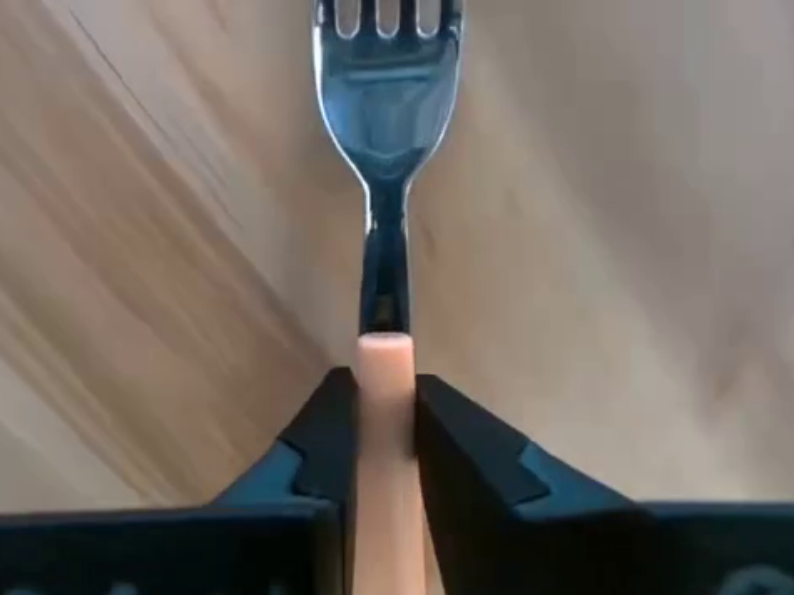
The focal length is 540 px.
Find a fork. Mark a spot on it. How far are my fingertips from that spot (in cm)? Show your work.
Where the fingertips would meet: at (398, 393), depth ~ 10.9 cm
Fork: at (386, 74), depth ~ 9.4 cm
Ahead = object depth - fingertip depth = 9.4 - 10.9 = -1.5 cm
Right of the fingertips ~ -0.3 cm
Down from the fingertips ~ -5.8 cm
Total distance = sqrt(ahead**2 + right**2 + down**2) = sqrt((-1.5)**2 + (-0.3)**2 + (-5.8)**2) = 6.0 cm
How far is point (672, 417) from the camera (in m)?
0.125
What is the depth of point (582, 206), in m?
0.107
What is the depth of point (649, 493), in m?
0.134
